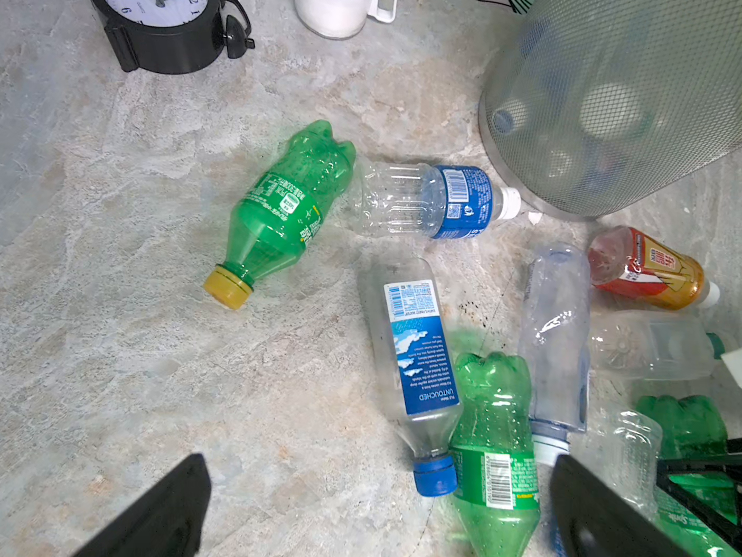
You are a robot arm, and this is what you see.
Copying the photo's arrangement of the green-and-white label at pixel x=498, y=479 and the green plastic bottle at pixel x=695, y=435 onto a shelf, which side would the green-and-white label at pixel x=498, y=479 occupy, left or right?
left
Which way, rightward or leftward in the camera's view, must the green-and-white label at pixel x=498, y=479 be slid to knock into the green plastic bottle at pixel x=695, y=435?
rightward
